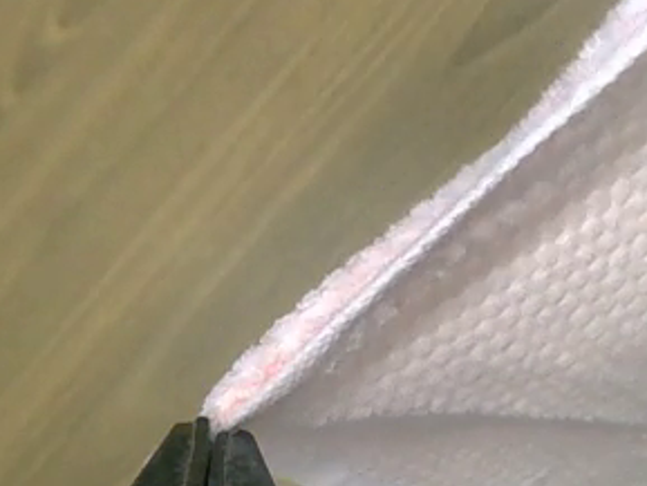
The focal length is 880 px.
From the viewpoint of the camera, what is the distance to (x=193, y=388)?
0.353m

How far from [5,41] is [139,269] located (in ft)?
0.384

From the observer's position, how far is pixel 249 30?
35.6cm

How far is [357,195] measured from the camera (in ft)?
1.127

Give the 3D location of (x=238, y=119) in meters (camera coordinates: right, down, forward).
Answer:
(-0.034, -0.048, 0.355)

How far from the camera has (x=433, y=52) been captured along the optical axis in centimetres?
34.0

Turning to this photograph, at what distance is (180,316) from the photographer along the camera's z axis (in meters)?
0.356

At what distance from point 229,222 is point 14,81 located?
11.6 cm

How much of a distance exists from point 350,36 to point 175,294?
0.122 meters

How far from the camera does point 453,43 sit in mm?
339

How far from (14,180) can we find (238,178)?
0.334 feet

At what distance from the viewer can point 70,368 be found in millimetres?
365

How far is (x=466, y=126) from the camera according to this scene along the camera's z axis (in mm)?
336

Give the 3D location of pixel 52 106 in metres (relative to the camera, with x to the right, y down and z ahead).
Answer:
(-0.116, -0.058, 0.373)

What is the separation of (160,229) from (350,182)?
8.1 centimetres

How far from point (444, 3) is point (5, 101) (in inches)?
7.38

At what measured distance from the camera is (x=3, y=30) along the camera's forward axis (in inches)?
14.96

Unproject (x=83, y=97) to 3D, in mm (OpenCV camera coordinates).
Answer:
(-101, -61, 370)
